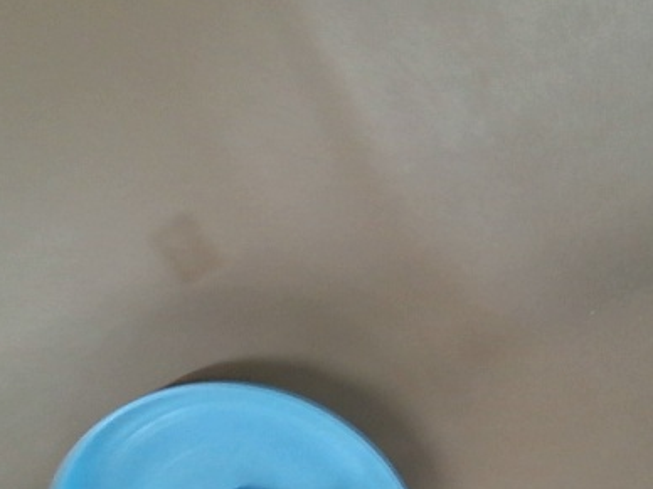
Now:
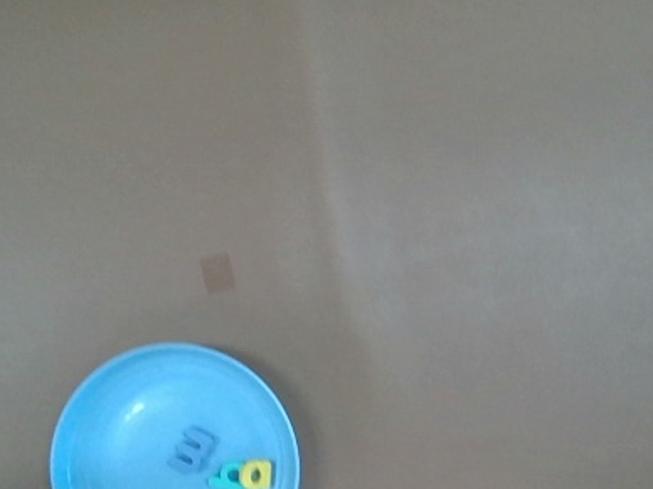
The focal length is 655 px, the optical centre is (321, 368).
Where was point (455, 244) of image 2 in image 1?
[582, 51]
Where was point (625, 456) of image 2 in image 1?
out of view
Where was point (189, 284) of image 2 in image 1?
[150, 281]
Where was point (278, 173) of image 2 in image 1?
[221, 37]
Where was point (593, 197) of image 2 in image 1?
out of view
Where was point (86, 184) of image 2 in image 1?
out of view
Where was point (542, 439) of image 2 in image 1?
out of view
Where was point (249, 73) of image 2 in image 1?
out of view
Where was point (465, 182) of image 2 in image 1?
out of view
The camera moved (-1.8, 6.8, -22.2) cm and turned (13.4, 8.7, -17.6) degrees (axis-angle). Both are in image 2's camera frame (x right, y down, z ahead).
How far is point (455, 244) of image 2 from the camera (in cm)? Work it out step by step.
Match in image 1: (582, 51)
Lens distortion: small
With the camera's turn undone = (582, 51) rotated by (-13.4, -8.7, 17.6) degrees = (512, 299)
Shift in x = 512 - 455 = 57 px
Pixels from centre = 512 - 321 = 191 px
Depth = (focal length * move right - pixels from centre * move ahead) / shift = (655 * (-1.8) - 191 * (-22.2)) / 57 = (-1179 - (-4240.2)) / 57 = 3061.2 / 57 = 53.7 cm
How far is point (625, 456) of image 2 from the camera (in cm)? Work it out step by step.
Match in image 1: out of view, so can't triangulate
Depth: about 53.6 cm
